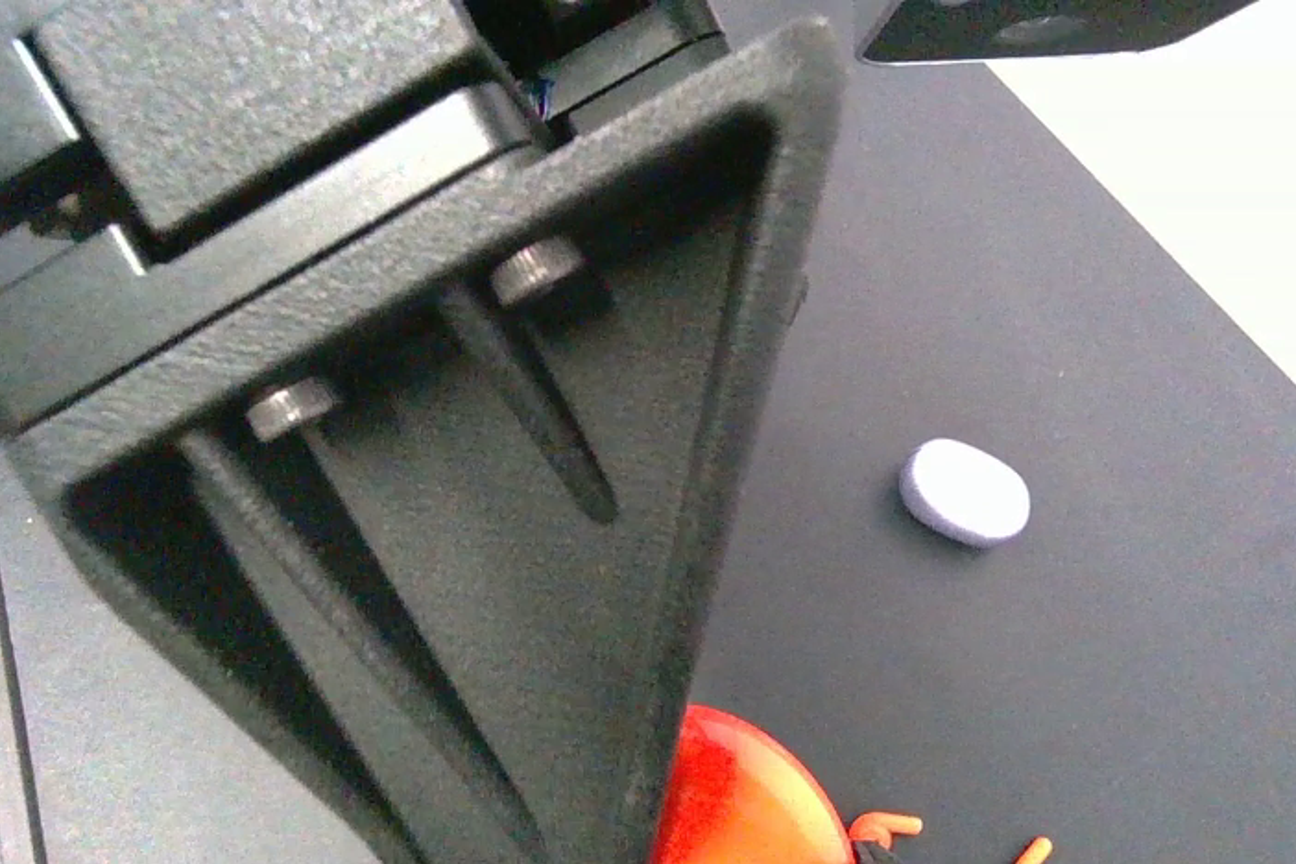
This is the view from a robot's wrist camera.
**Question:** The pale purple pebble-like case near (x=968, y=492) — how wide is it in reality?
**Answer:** Approximately 0.061 metres.

